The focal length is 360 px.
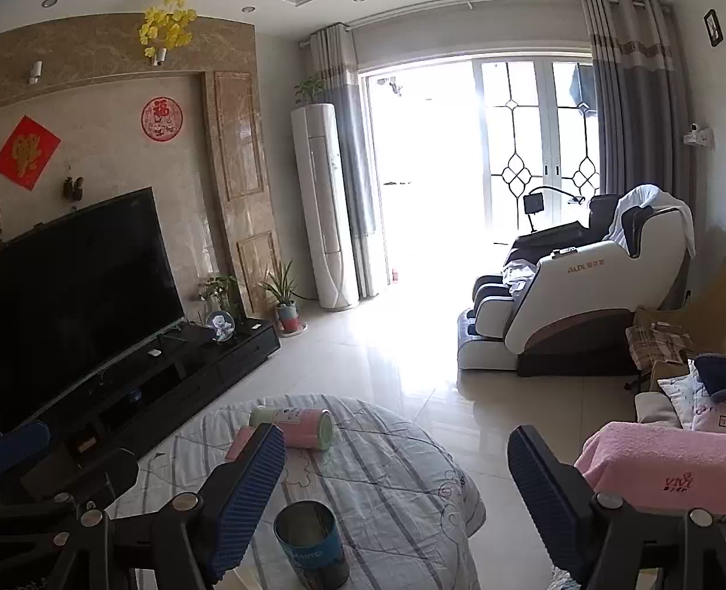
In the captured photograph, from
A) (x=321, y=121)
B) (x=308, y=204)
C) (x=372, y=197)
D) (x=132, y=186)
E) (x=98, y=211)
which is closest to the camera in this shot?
(x=98, y=211)

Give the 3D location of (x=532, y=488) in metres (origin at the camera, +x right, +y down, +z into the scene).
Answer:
(0.047, 0.053, 0.081)

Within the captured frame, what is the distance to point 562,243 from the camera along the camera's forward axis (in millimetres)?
1886

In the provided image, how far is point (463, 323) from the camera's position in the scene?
2107mm

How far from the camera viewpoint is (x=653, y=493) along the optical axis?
501 millimetres

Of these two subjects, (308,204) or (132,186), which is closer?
(132,186)

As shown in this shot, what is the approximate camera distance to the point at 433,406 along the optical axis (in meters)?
1.685

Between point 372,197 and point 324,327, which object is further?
point 372,197

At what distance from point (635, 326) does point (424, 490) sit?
1.570m

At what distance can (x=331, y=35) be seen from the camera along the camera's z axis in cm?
247.7

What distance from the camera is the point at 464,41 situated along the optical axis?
7.053 feet

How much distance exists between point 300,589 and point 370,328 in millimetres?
2321

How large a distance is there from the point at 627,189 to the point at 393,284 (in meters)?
2.259

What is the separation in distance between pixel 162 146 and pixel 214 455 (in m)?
2.079

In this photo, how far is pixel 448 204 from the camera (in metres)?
3.190

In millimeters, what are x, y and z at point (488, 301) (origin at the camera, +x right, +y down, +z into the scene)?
(631, 26, 1737)

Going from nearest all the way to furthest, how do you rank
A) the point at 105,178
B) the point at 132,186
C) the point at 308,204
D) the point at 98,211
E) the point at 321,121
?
1. the point at 98,211
2. the point at 105,178
3. the point at 132,186
4. the point at 321,121
5. the point at 308,204

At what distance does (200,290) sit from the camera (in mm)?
2295

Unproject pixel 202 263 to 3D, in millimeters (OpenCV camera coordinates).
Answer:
(-1107, -235, 2295)

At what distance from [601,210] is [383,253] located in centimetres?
197.1

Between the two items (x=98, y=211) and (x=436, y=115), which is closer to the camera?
(x=98, y=211)

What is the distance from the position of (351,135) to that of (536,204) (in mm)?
1592

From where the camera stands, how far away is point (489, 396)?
1.682 meters
